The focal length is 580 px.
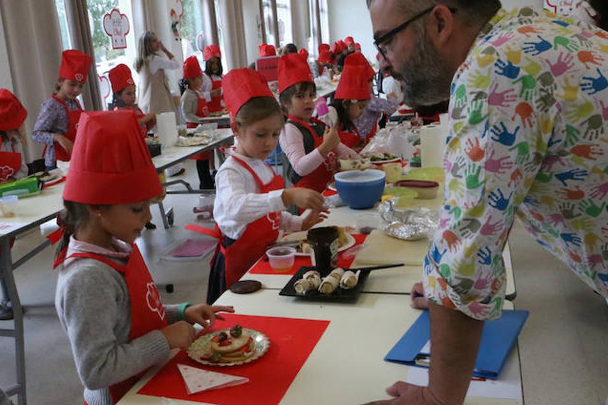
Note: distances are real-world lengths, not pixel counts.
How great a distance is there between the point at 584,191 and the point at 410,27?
1.34 ft

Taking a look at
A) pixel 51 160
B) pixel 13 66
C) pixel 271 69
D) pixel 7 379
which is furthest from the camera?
pixel 271 69

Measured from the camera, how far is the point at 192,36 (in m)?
8.61

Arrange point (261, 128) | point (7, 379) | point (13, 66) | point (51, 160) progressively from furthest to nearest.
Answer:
point (13, 66) > point (51, 160) > point (7, 379) > point (261, 128)

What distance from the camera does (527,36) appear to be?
892 mm

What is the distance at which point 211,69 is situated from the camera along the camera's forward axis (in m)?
7.19

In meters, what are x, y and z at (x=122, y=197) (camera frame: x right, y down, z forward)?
(-0.39, -0.01, 1.21)

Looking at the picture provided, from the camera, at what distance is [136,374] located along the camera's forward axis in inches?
46.1

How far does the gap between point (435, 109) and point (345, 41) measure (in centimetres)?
965

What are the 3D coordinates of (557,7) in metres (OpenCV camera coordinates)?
(5.48, -4.23, 13.02)

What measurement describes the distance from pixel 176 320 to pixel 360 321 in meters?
0.45

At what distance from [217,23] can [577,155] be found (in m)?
8.78

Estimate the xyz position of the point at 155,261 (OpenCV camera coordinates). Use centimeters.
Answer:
(-105, 42, 408)

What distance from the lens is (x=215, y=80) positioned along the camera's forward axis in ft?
23.7

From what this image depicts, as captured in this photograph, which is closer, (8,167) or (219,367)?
(219,367)

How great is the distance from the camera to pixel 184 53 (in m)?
8.16

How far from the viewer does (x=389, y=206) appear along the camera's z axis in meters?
2.04

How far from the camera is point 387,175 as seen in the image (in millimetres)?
2775

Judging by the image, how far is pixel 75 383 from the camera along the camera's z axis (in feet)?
8.57

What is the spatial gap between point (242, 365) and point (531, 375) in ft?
5.62

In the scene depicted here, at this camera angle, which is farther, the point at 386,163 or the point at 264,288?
the point at 386,163

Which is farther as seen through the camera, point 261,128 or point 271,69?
point 271,69

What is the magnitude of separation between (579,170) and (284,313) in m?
0.77
